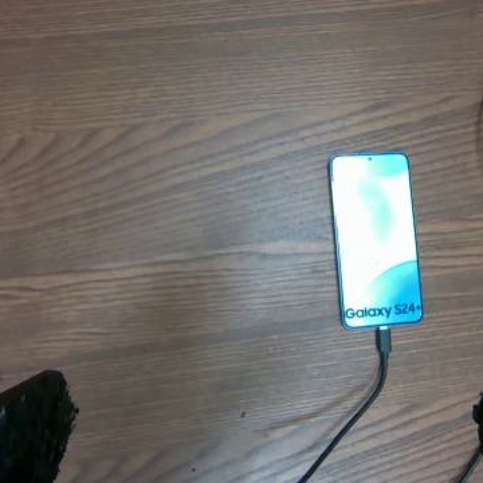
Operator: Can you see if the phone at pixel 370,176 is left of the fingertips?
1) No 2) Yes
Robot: 1)
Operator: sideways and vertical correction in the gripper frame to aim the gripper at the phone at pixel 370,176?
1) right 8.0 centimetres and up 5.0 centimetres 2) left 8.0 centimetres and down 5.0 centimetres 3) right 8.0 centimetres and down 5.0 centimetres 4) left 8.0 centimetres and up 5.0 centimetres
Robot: 3)
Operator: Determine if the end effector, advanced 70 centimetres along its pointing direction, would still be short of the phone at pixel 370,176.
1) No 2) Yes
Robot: 1)
